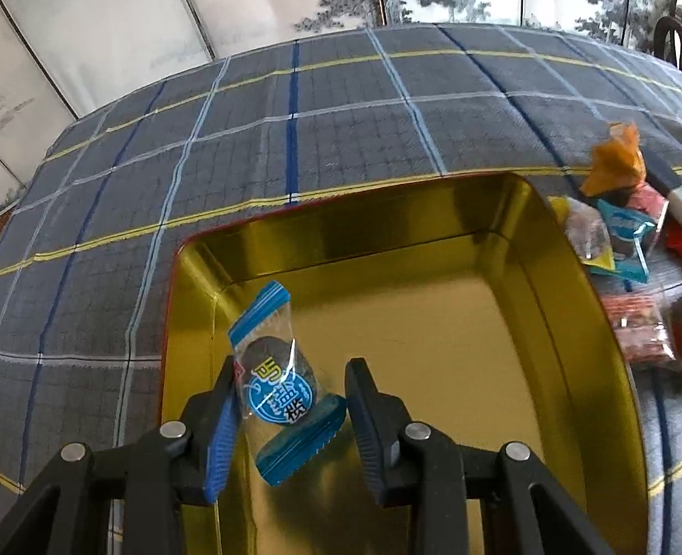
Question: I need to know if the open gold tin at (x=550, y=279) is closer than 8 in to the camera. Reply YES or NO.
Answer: YES

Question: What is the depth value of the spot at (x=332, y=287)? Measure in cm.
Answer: Measured from the camera, the spot at (x=332, y=287) is 18.1 cm away.

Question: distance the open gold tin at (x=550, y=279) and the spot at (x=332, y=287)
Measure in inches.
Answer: Measured in 3D, the distance from the open gold tin at (x=550, y=279) to the spot at (x=332, y=287) is 4.4 in.

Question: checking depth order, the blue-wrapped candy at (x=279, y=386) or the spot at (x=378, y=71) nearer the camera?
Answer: Looking at the blue-wrapped candy at (x=279, y=386) and the spot at (x=378, y=71), what sits nearer the lens is the blue-wrapped candy at (x=279, y=386).

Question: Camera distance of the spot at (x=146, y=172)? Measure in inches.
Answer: Relative to the camera, the spot at (x=146, y=172) sits at a depth of 10.8 in.

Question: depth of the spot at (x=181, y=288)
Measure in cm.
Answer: From where the picture was taken, the spot at (x=181, y=288) is about 14.4 cm away.

